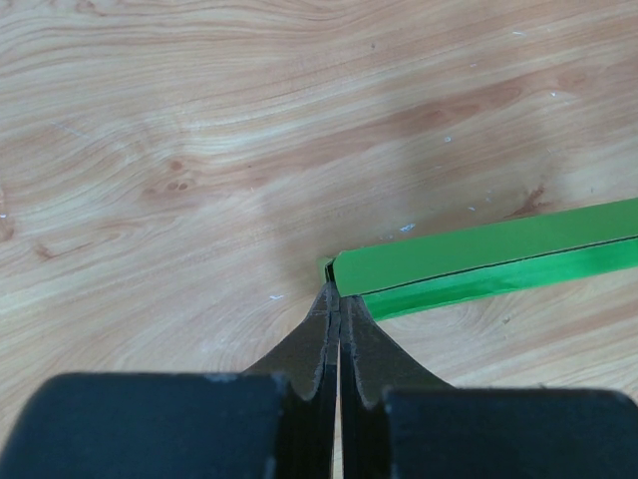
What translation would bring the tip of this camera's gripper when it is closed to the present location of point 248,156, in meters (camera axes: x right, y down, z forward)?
(-0.044, -0.062, 0.079)

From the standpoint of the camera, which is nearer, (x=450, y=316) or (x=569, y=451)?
(x=569, y=451)

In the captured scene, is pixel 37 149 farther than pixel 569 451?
Yes

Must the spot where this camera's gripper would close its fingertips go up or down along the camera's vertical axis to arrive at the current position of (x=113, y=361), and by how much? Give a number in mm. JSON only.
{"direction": "down", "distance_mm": 43}

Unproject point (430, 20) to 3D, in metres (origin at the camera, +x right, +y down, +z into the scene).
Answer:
(0.062, -0.121, 0.235)

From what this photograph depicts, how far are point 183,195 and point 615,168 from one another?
24.2 centimetres

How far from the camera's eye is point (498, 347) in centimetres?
23.3

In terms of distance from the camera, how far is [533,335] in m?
0.234

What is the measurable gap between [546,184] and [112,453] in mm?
255

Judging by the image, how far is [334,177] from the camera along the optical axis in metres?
0.230

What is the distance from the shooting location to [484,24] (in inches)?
9.30

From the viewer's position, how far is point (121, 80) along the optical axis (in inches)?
8.88

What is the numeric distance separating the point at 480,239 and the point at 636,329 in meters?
0.162

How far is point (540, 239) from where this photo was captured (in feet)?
0.478

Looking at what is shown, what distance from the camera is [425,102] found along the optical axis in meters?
0.233

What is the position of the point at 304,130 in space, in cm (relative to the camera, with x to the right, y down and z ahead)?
(-0.7, -5.8, 23.0)

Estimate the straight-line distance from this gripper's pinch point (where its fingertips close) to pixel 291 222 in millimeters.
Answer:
87

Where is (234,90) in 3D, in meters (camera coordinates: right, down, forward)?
(-0.044, -0.078, 0.228)

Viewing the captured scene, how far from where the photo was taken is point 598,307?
0.236 meters

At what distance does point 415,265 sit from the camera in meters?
0.140

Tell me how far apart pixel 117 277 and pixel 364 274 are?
5.66 inches

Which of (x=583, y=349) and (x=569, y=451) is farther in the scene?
(x=583, y=349)

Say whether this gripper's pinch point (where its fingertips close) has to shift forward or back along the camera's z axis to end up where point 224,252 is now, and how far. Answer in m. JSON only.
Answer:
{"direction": "forward", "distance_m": 0.077}

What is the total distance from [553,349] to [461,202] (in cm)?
9.9
